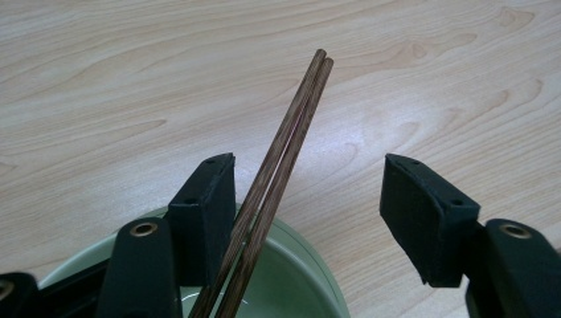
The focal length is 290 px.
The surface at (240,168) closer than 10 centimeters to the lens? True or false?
false

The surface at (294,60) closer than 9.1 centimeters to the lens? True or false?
false

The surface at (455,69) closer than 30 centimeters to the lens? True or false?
true

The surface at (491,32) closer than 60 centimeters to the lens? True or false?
true

